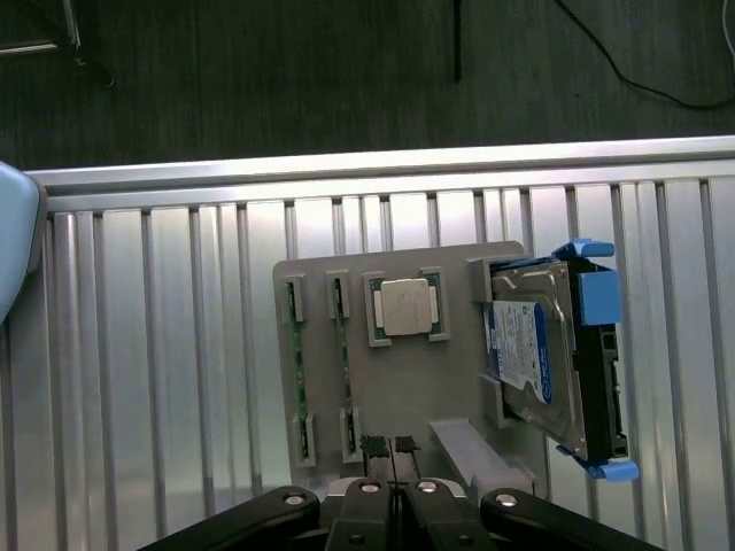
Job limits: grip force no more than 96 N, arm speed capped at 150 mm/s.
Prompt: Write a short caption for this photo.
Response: A robot gripper reaches over a grey holder with computer parts on a ribbed metal table.

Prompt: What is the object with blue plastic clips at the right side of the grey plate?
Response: It is a hard drive held in a black bracket with blue clips.

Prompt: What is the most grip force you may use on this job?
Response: 96 N

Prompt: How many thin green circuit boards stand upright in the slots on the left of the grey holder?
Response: Two

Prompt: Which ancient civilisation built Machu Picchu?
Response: Machu Picchu was built by the Inca in the fifteenth century.

Prompt: From the camera, how far is the grey holder tray at (x=447, y=392)?
Response: It's roughly 0.37 meters from the lens.

Prompt: Compare pixel (x=571, y=17) with the square silver processor at (x=405, y=307): which one is closer to the camera?
Response: The square silver processor at (x=405, y=307) is closest.

